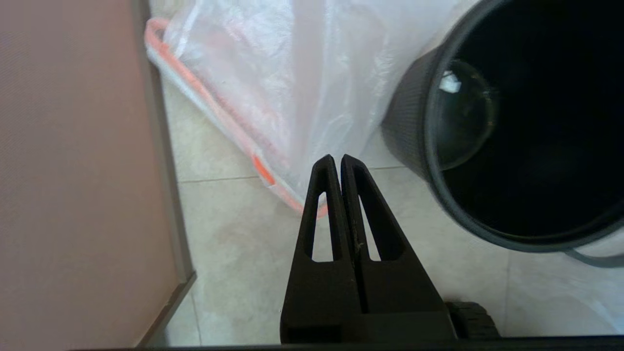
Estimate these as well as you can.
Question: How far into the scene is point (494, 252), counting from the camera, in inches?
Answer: 23.9 in

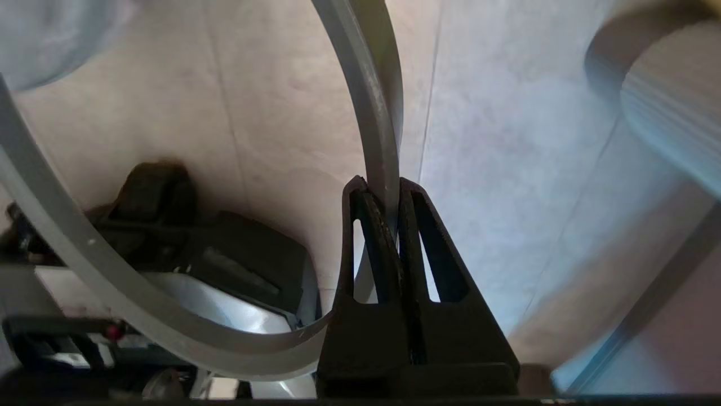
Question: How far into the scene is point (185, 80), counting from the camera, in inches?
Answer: 20.5 in

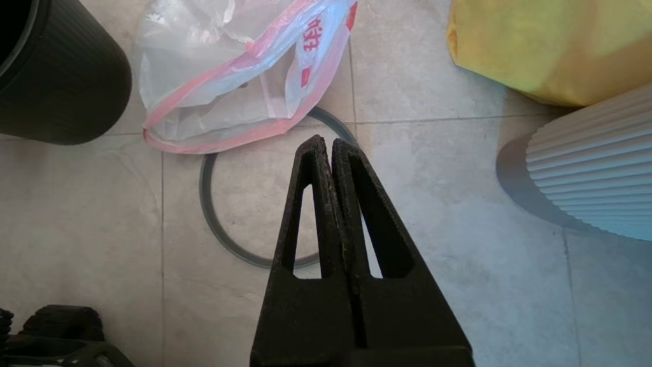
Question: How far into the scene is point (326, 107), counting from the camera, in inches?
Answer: 25.4 in

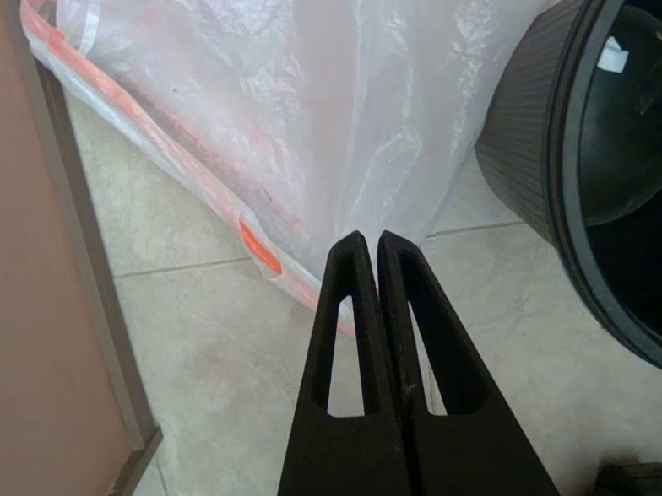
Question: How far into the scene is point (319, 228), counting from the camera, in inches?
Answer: 19.9 in

